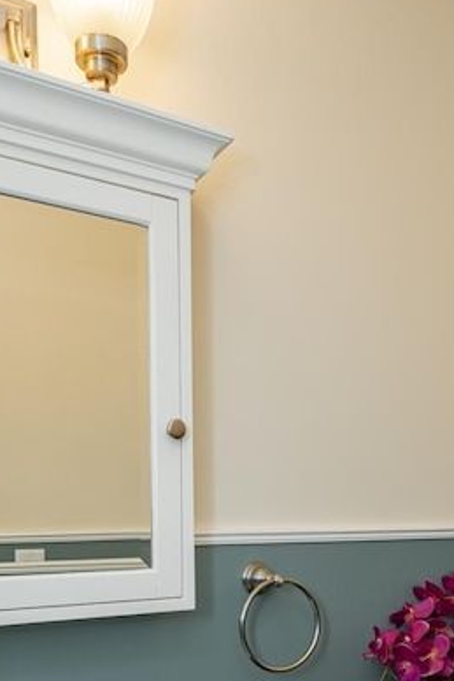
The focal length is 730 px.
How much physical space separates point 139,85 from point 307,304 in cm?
45

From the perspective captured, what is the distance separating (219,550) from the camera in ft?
3.96

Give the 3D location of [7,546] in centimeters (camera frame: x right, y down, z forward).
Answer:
(-31, 29, 100)

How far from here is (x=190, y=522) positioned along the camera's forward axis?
1119 mm

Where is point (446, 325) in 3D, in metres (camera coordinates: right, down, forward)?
(0.46, -0.02, 1.61)

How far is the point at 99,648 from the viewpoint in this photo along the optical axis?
1.06 m

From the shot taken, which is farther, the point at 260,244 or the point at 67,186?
the point at 260,244

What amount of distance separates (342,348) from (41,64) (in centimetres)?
68

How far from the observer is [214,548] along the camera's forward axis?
3.95ft

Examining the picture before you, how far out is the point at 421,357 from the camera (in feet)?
5.11

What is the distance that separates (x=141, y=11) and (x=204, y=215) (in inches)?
11.6

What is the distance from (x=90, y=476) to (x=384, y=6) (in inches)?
45.0

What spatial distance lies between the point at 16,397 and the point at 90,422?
0.36 feet

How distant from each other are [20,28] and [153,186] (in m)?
0.28

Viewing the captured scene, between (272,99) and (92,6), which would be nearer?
(92,6)

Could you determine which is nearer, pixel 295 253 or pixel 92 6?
pixel 92 6

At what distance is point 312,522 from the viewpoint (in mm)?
1326

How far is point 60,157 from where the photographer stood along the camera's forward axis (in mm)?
1141

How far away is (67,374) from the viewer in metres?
1.12

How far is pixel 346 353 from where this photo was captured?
1447 mm

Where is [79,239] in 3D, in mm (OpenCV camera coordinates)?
(-216, -132, 1159)
